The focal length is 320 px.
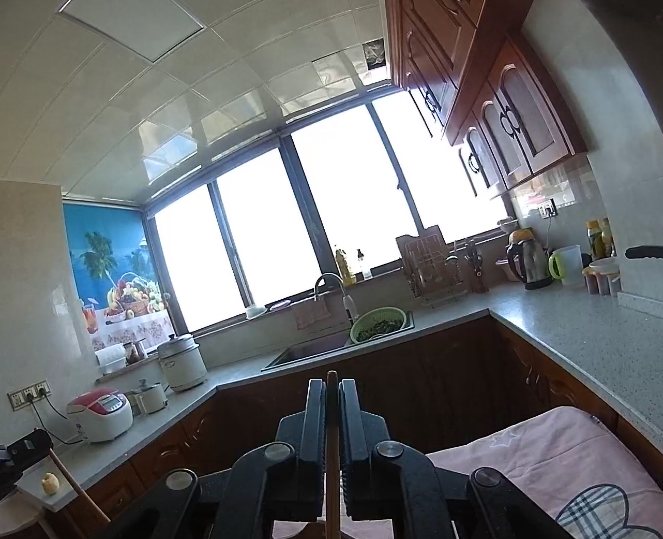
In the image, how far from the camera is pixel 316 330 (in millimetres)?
2001

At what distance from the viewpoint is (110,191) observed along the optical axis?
1.917m

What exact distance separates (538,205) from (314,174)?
150.0cm

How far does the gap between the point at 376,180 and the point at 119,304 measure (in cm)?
198.4

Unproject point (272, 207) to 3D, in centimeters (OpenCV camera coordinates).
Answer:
(-42.9, -45.8, 227.5)

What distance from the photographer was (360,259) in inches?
79.20

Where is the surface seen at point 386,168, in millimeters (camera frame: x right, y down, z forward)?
(375, -707, 2111)

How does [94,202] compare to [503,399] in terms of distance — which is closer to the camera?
[503,399]

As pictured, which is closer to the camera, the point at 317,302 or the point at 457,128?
the point at 457,128

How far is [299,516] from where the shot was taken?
0.195ft

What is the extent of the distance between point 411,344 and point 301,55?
1569 mm

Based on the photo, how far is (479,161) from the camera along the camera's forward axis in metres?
1.522

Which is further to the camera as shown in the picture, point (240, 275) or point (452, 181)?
point (240, 275)

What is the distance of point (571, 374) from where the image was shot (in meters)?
0.566

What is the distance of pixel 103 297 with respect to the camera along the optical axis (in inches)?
68.07

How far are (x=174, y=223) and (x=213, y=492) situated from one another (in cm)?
273.7

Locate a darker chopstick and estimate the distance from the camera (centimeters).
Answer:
(332, 520), 9.1 centimeters

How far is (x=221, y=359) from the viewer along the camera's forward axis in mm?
2219
